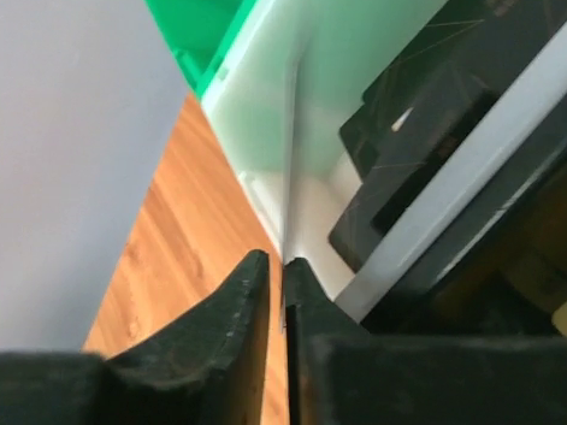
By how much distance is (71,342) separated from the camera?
1.782 feet

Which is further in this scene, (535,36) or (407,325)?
(535,36)

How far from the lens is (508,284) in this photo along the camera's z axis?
0.14 m

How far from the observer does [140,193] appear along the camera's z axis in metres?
0.48

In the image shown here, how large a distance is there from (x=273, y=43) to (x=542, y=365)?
177mm

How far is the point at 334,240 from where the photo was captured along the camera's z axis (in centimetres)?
20.9

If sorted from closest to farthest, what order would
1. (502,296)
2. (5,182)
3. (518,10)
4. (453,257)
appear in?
(453,257), (502,296), (518,10), (5,182)

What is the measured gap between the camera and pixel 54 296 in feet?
1.66

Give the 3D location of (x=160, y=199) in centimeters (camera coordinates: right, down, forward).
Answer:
(-9.5, -1.1, 40.6)

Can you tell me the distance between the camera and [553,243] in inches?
5.10

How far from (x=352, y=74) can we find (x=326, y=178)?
0.05 metres

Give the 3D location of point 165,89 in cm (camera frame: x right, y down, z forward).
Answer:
(-9.8, -10.3, 43.3)

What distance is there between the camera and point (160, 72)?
1.395ft

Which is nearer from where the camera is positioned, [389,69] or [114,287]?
[389,69]

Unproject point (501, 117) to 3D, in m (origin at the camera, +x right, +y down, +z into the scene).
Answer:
(0.047, -0.020, 0.109)

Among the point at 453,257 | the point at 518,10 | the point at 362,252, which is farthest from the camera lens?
the point at 362,252

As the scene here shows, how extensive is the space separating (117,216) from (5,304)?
0.13 m

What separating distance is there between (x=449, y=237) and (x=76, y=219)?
0.42 m

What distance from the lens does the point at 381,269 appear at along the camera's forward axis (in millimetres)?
129

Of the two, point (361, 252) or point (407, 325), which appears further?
point (361, 252)

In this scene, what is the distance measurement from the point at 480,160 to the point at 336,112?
0.12 m

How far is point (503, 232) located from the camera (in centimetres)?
11.1

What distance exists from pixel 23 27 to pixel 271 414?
0.31m
